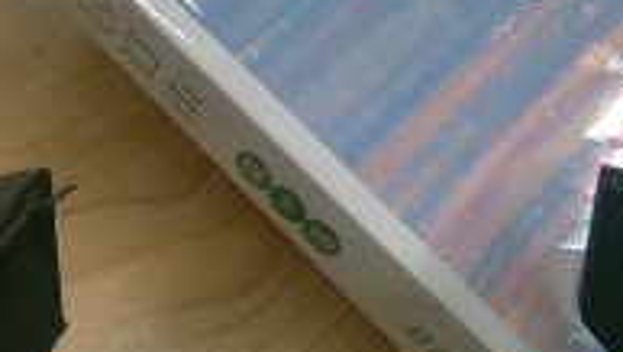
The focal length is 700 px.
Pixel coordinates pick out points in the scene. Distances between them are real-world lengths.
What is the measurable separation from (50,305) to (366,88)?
5.3 cm

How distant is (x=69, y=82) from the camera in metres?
0.156

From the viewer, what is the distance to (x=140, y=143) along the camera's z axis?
6.01 inches

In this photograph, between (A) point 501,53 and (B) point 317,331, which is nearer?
(A) point 501,53

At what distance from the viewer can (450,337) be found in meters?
0.092

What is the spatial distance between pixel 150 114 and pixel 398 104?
0.072 meters

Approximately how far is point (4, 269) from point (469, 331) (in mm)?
55

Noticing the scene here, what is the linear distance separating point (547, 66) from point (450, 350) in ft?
0.166

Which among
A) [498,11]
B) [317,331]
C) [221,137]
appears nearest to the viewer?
[221,137]

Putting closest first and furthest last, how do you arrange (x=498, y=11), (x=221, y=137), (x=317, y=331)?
(x=221, y=137)
(x=498, y=11)
(x=317, y=331)

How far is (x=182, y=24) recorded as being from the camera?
0.296ft

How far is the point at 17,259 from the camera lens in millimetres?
72

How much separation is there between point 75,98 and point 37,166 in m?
0.020

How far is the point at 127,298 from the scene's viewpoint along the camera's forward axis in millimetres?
132

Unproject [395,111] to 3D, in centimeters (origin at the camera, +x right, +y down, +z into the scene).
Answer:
(1.2, -1.0, 10.5)

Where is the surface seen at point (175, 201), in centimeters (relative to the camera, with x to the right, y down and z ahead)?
(-2.9, 0.5, 14.7)

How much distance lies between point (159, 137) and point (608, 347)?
100 millimetres

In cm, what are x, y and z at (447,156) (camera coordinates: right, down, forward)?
(2.0, -0.3, 10.5)

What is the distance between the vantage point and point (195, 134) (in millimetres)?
99

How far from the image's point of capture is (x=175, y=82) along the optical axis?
9.4cm

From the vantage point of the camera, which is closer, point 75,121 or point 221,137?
point 221,137

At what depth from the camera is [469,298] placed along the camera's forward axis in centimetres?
9.0

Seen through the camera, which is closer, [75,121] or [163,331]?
[163,331]
